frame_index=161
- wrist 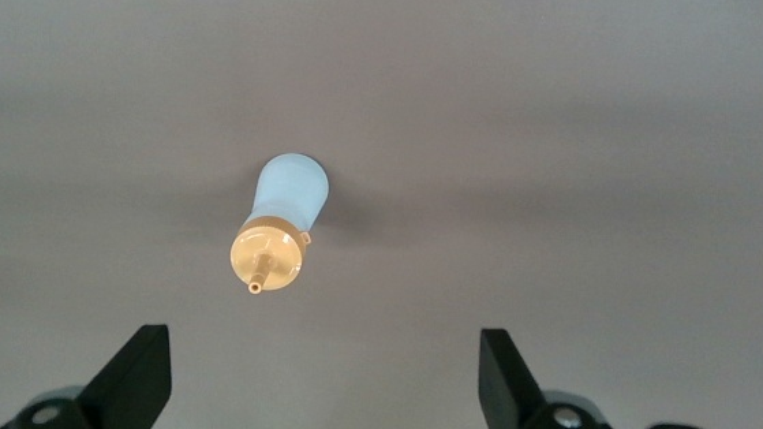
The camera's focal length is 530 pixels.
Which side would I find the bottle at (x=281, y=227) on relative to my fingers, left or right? left
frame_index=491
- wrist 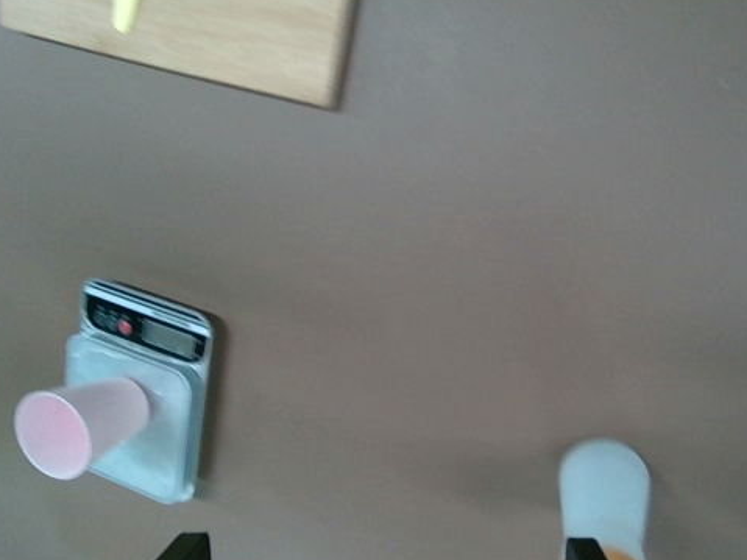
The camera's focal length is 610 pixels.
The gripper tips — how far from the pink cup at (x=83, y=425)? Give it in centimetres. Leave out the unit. 42.0
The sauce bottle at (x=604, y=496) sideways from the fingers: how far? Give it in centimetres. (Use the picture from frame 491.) right: 13.2
